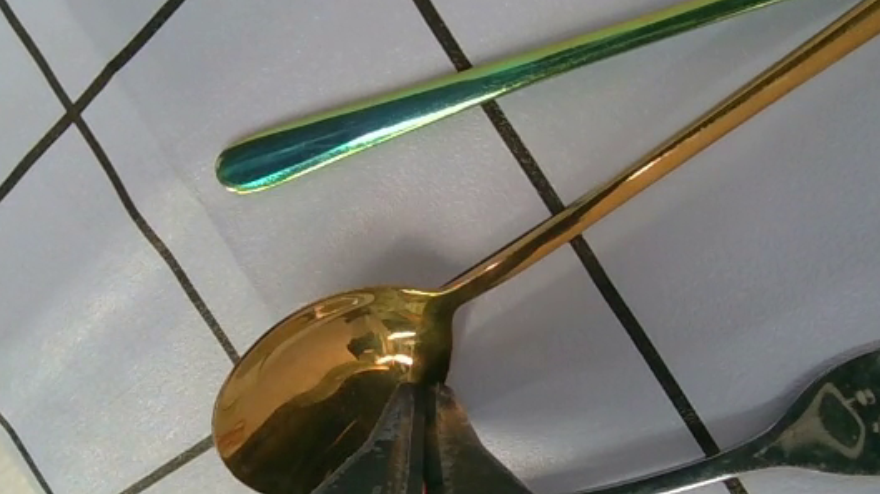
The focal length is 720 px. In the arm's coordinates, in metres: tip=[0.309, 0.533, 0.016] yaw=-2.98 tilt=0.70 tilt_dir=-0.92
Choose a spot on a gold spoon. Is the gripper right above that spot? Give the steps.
Gold spoon: at (361, 343)
Spot straight below the gripper: (430, 390)
Error right in the picture ~ -0.010 m
Error up in the picture ~ 0.014 m
Picture right, in the arm's axes = (cos(yaw), sin(yaw)) = (cos(-2.98), sin(-2.98)) = (-0.987, -0.161)
Picture up, in the arm's axes = (-sin(yaw), cos(yaw)) = (0.161, -0.987)
Move = error right * picture right + error up * picture up = -0.010 * (-0.987, -0.161) + 0.014 * (0.161, -0.987) = (0.012, -0.012) m
New position = tip + move = (0.309, 0.533) + (0.012, -0.012) = (0.321, 0.521) m
Distance to move = sqrt(0.012**2 + (-0.012)**2) = 0.017 m
Lined up (within 0.02 m)? 0.017 < 0.02, so yes
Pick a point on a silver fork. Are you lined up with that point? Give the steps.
Silver fork: at (845, 434)
Spot straight below the gripper: (430, 390)
Error right in the picture ~ 0.078 m
Error up in the picture ~ 0.004 m
Picture right, in the arm's axes = (cos(yaw), sin(yaw)) = (cos(-2.98), sin(-2.98)) = (-0.987, -0.161)
Picture up, in the arm's axes = (-sin(yaw), cos(yaw)) = (0.161, -0.987)
Move = error right * picture right + error up * picture up = 0.078 * (-0.987, -0.161) + 0.004 * (0.161, -0.987) = (-0.076, -0.017) m
New position = tip + move = (0.309, 0.533) + (-0.076, -0.017) = (0.233, 0.516) m
Distance to move = sqrt((-0.076)**2 + (-0.017)**2) = 0.078 m
Lined up (within 0.02 m)? 0.078 >= 0.02, so no
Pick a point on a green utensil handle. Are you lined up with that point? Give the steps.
Green utensil handle: at (278, 155)
Spot straight below the gripper: (430, 390)
Error right in the picture ~ -0.033 m
Error up in the picture ~ 0.048 m
Picture right, in the arm's axes = (cos(yaw), sin(yaw)) = (cos(-2.98), sin(-2.98)) = (-0.987, -0.161)
Picture up, in the arm's axes = (-sin(yaw), cos(yaw)) = (0.161, -0.987)
Move = error right * picture right + error up * picture up = -0.033 * (-0.987, -0.161) + 0.048 * (0.161, -0.987) = (0.040, -0.042) m
New position = tip + move = (0.309, 0.533) + (0.040, -0.042) = (0.349, 0.491) m
Distance to move = sqrt(0.040**2 + (-0.042)**2) = 0.058 m
Lined up (within 0.02 m)? 0.058 >= 0.02, so no
